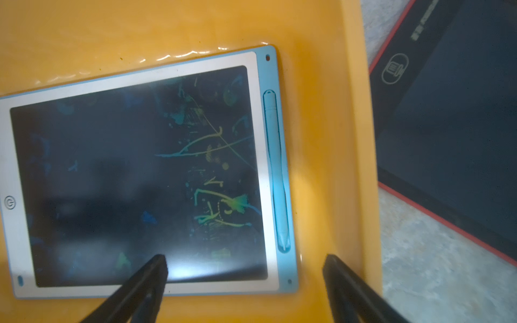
- How far forward along the approach axis does the tablet at [144, 160] sit relative to the gripper's fingertips?
- 2.3 inches
- Aligning with the tablet at [144, 160]. Lateral correction? Vertical correction?
- 3.1 inches left / 1.0 inches up
